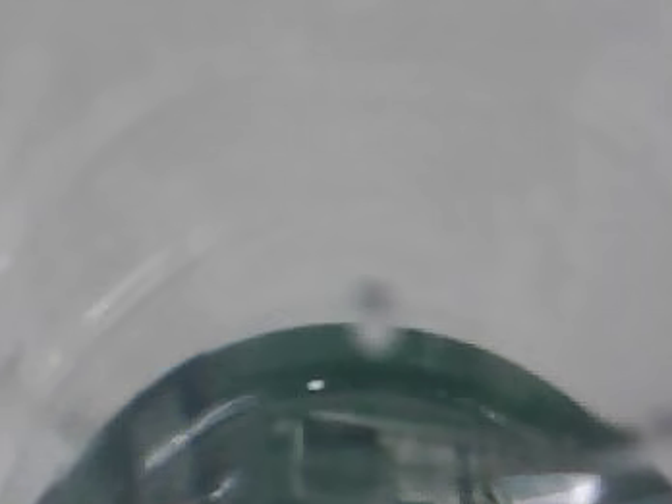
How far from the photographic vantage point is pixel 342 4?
385 millimetres

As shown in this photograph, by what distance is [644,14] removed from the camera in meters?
0.39

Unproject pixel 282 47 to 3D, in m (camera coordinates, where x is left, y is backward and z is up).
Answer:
(0.021, -0.387, 0.083)

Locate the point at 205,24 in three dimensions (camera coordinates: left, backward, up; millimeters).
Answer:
(53, -389, 93)

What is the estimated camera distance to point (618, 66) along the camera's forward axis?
15.51 inches

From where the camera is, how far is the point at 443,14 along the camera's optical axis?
15.23 inches

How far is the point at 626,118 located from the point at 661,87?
1.9 centimetres

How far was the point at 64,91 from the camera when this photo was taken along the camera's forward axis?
15.81 inches

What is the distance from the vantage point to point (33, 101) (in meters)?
0.41

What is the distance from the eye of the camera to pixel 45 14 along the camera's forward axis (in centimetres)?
39.9

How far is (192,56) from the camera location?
1.282ft

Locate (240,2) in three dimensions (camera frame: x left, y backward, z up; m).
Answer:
(0.039, -0.387, 0.101)

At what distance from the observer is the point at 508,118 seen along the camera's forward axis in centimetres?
39.0
